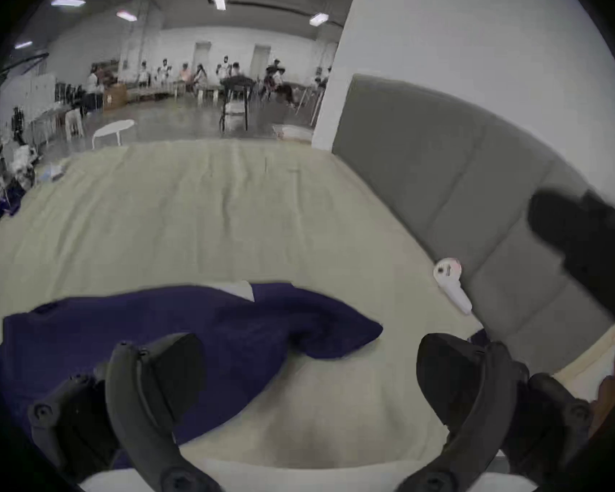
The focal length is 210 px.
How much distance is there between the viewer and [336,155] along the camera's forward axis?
862 mm

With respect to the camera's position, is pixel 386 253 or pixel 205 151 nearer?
pixel 386 253

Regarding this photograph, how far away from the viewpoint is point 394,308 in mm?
330

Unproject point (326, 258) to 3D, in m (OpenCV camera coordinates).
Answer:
(0.035, 0.024, 0.379)

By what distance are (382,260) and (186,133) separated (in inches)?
112.70

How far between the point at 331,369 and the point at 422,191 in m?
0.47

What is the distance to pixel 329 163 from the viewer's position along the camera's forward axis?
75.5 cm

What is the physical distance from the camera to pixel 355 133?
716 mm

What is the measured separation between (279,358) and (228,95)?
3.17 m

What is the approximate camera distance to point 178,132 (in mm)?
2124

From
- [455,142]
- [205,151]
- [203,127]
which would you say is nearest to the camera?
[455,142]

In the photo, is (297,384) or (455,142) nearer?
(297,384)

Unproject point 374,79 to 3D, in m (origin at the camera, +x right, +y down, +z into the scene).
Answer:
(0.242, -0.609, 0.561)

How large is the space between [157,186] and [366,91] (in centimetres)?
76.4

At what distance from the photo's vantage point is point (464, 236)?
37.5 cm

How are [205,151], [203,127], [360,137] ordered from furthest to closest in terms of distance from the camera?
[203,127] → [360,137] → [205,151]

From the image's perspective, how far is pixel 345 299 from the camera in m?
0.32

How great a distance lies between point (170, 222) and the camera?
0.34 metres

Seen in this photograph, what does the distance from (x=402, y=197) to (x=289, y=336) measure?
500mm

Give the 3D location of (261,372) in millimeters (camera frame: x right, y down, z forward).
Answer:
(-51, 138, 195)

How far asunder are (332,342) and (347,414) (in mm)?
99

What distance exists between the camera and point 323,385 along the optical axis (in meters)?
0.22

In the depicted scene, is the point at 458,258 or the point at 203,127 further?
the point at 203,127
